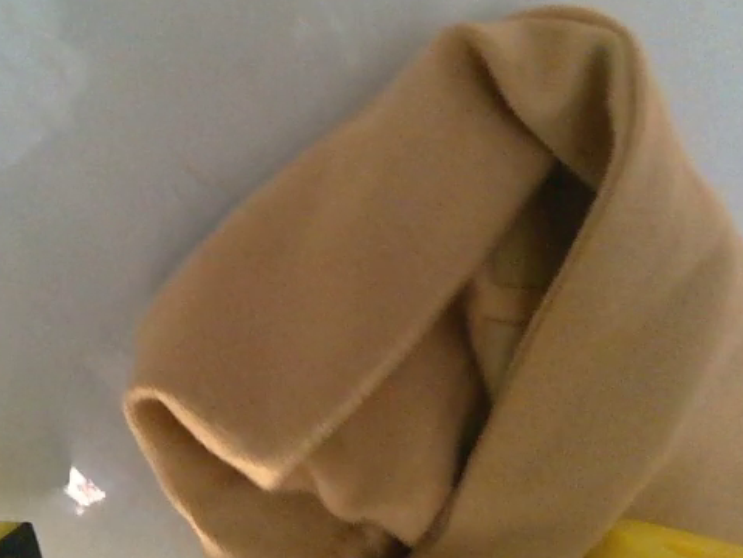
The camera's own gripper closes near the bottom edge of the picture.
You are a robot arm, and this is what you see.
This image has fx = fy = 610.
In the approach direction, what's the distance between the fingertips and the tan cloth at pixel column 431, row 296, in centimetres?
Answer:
0.7 centimetres
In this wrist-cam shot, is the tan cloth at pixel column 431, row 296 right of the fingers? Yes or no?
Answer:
yes
